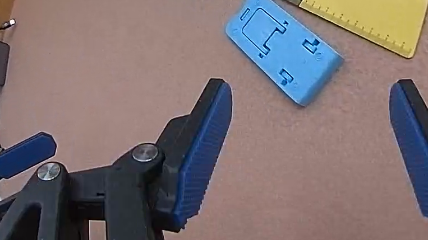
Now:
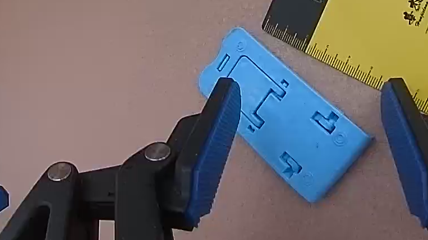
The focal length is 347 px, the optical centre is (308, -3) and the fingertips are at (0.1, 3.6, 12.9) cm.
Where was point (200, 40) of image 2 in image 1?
[228, 1]
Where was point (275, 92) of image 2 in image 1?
[279, 30]
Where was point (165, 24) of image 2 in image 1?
out of view
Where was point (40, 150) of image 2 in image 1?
[67, 113]
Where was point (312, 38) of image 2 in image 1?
out of view
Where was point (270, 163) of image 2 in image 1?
[272, 78]
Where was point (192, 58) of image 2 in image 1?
[221, 14]
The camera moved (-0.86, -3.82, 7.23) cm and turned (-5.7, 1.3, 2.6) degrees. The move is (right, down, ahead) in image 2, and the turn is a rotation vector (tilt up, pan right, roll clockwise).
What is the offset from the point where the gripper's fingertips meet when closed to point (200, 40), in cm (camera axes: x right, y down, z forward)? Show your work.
Match in image 1: (228, 1)
Lens distortion: small
With the camera's turn undone = (228, 1) rotated by (5.7, -1.3, -2.6) degrees = (219, -30)
Disparity in y = -30 - 40 = -70 px
Pixels from centre = -30 - (-3) = -27 px
Depth = (focal length * move down - pixels from centre * move ahead) / disparity = (347 * (-3.82) - (-27) * 7.23) / (-70) = (-1325.54 - (-195.21)) / (-70) = -1130.33 / (-70) = 16.1 cm
Right of the camera ~ -5.2 cm
Down from the camera ~ 2.1 cm
Offset = (right, down, depth) - fingertips = (-5.2, 2.1, 16.1) - (0.1, 3.6, 12.9) = (-5.3, -1.5, 3.2) cm
Between the fingers? no
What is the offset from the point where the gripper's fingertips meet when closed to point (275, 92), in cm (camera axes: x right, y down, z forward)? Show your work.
Match in image 1: (279, 30)
Lens distortion: small
With the camera's turn undone = (279, 30) rotated by (5.7, -1.3, -2.6) degrees = (272, -3)
Disparity in y = -3 - 92 = -95 px
Pixels from centre = -3 - (-3) = 0 px
Depth = (focal length * move down - pixels from centre * move ahead) / disparity = (347 * (-3.82) - 0 * 7.23) / (-95) = (-1325.54 - 0) / (-95) = -1325.54 / (-95) = 14.0 cm
Right of the camera = (x - centre x) * depth / focal length = (275 - 308) * 14.0 / 347 = -1.3 cm
Down from the camera = (y - centre y) * depth / focal length = (92 - (-3)) * 14.0 / 347 = 3.8 cm
Offset = (right, down, depth) - fingertips = (-1.3, 3.8, 14.0) - (0.1, 3.6, 12.9) = (-1.4, 0.2, 1.1) cm
Between the fingers? maybe
